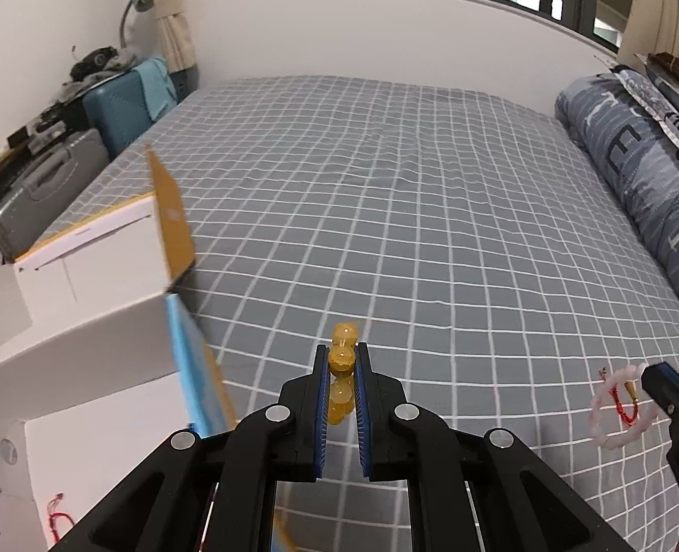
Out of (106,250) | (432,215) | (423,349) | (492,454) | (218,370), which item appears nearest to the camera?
(492,454)

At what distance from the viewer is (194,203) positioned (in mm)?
520

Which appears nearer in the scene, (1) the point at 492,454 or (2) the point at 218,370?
(1) the point at 492,454

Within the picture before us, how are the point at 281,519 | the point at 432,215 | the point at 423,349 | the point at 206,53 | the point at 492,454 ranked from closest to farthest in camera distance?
the point at 492,454 < the point at 281,519 < the point at 423,349 < the point at 432,215 < the point at 206,53

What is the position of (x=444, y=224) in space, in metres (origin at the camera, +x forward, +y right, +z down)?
(0.478, 0.173, -0.085)

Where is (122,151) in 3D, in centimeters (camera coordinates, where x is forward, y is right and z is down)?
(75.8, -71.1, -41.5)

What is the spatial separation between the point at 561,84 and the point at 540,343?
1059mm

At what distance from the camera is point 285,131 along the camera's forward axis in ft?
2.393

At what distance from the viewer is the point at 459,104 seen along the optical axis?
2.685ft

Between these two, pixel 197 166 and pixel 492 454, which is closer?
pixel 492 454

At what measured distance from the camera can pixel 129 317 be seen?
20.6 cm

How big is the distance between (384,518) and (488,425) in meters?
0.136

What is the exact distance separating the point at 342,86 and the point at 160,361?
96.0cm

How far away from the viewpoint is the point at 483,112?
792mm

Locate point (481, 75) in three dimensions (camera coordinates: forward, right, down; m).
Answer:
(0.821, 0.495, -0.707)

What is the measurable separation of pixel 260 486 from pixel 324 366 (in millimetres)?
55

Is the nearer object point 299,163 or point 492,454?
point 492,454

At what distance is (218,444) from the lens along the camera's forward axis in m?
0.066

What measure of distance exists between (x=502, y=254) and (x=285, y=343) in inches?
13.78

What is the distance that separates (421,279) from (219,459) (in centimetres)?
35.9

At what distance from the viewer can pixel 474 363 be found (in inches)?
11.89

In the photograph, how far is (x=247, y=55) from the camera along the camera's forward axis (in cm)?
90.2

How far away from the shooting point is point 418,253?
0.428 meters
